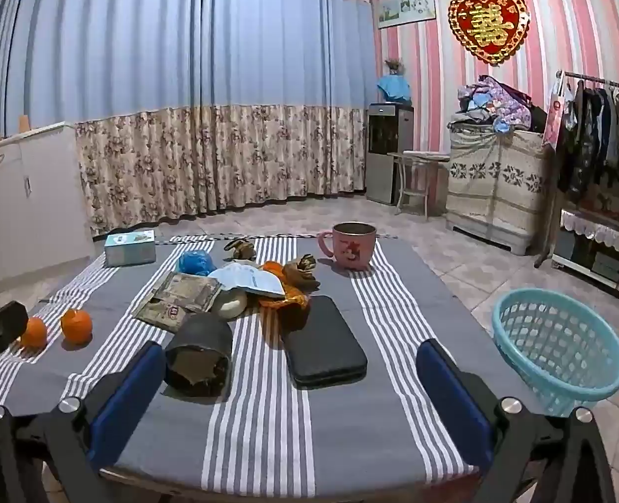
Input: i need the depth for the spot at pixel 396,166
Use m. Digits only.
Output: 2.833
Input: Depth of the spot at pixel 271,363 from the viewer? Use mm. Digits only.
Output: 317
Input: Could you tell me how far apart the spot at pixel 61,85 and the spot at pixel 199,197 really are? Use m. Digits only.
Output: 1.538
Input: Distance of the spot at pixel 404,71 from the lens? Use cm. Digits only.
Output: 268.4
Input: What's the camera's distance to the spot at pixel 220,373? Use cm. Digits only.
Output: 26.9
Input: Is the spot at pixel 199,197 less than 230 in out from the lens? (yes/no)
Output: yes
